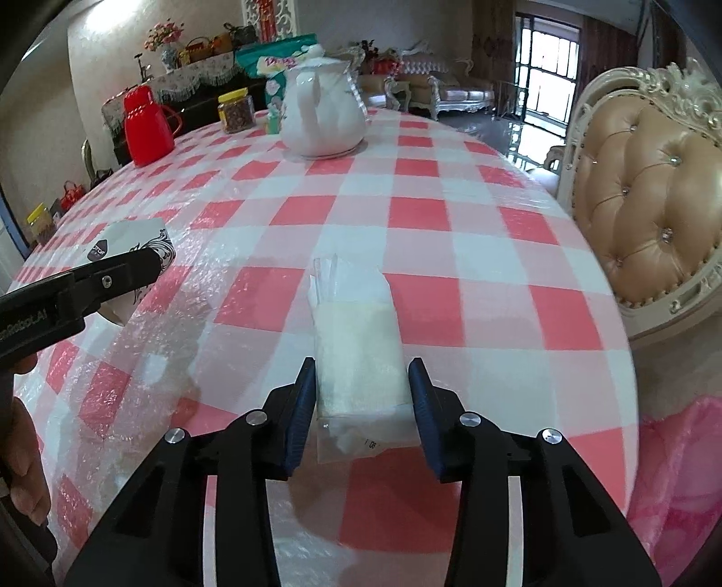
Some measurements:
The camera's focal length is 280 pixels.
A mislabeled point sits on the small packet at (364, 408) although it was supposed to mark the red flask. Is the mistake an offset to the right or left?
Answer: right
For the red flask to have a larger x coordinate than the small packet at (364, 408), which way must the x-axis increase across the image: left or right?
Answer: left
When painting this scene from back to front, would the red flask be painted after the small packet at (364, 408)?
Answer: no
